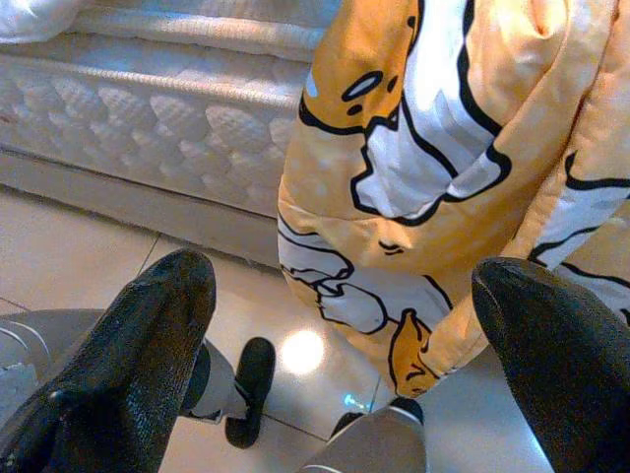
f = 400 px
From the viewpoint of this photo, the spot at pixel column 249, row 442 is 668 millimeters away.
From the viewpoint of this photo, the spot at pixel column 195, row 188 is 534 millimeters away.
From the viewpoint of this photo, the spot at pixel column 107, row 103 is 431 millimeters away.
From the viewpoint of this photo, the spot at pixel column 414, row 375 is 462 millimeters away.
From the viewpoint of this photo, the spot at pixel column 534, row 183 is 208 millimeters away.
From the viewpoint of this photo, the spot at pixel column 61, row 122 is 509 millimeters away.
